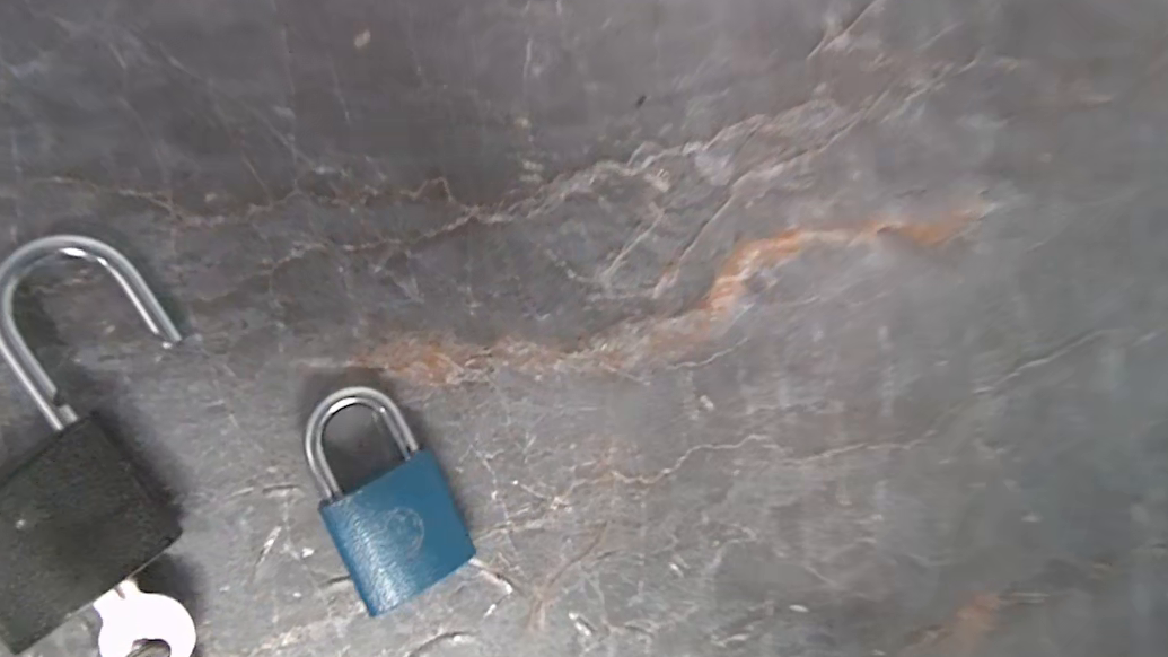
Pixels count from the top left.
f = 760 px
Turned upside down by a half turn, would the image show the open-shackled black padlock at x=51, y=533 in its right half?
yes
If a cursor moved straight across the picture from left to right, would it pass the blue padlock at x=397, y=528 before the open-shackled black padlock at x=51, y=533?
no
